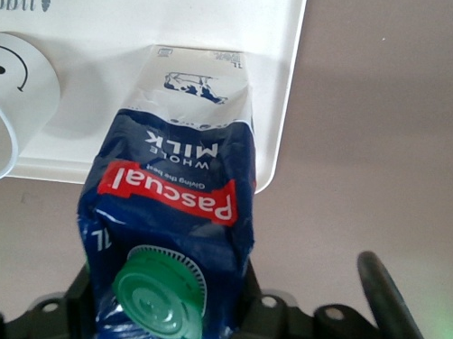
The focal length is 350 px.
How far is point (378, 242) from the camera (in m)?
0.370
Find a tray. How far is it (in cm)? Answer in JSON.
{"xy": [92, 0], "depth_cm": 26.2}
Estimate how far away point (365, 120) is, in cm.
29.2
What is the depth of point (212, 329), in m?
0.121
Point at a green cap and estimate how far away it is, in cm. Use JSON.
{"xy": [158, 291], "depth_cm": 10.8}
